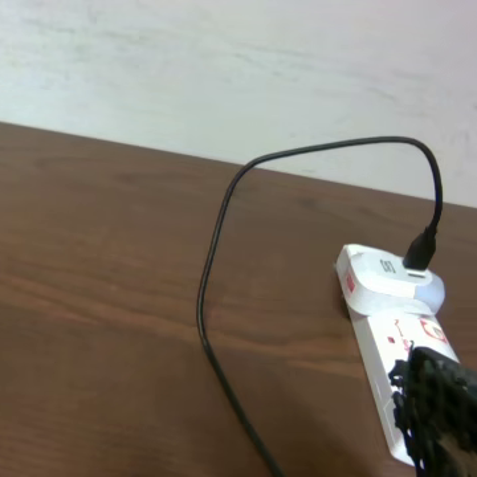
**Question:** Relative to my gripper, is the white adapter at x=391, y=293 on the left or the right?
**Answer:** Hmm, right.

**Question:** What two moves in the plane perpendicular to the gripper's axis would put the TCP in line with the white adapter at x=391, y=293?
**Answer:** Move 15.7 cm right and 10.0 cm down.

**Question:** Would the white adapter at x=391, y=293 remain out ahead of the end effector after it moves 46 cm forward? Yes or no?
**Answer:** no

